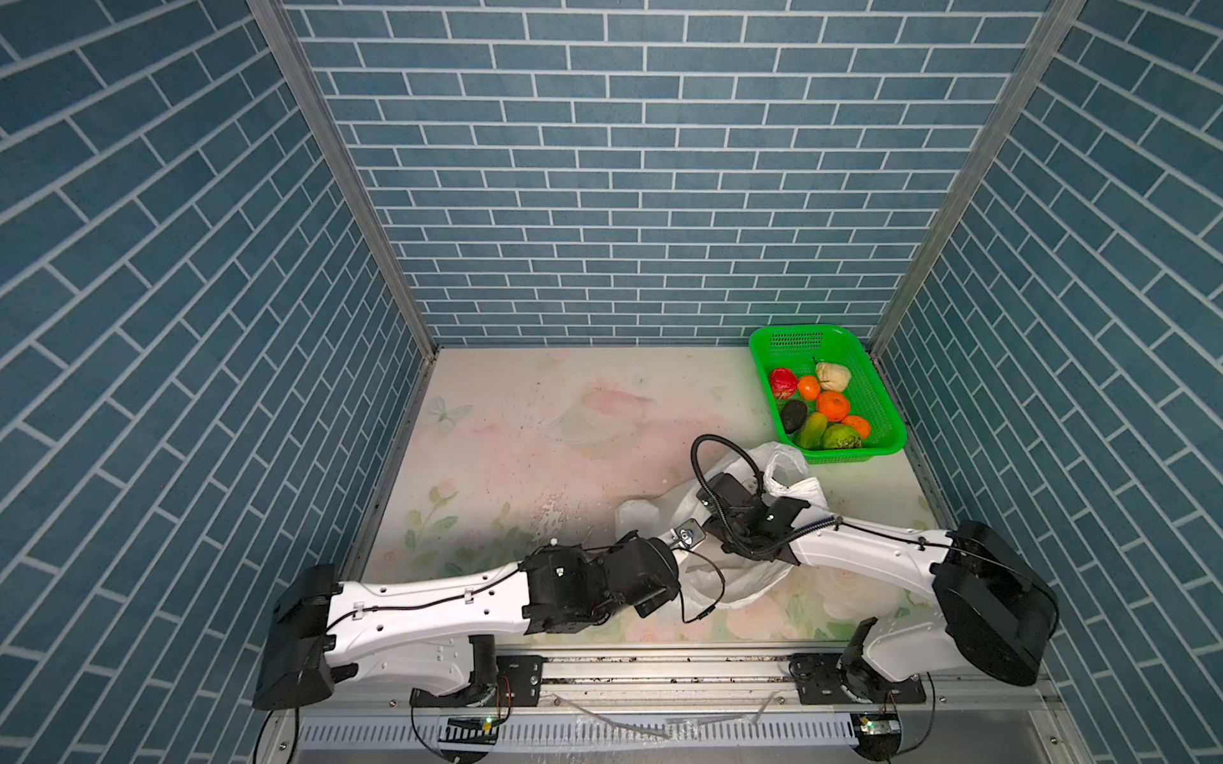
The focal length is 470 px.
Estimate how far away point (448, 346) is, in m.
1.274
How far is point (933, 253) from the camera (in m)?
1.040
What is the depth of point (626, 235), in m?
1.023
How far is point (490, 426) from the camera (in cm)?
108.4
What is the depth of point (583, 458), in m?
1.040
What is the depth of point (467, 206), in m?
0.973
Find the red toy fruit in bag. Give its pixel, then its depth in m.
(784, 383), 1.085 m
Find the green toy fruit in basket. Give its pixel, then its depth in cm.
(836, 435), 98.6 cm
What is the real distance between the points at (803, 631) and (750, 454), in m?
0.318
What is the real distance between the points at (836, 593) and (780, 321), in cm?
65.9
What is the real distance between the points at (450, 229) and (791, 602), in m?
1.012
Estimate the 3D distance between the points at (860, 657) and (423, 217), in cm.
111.0
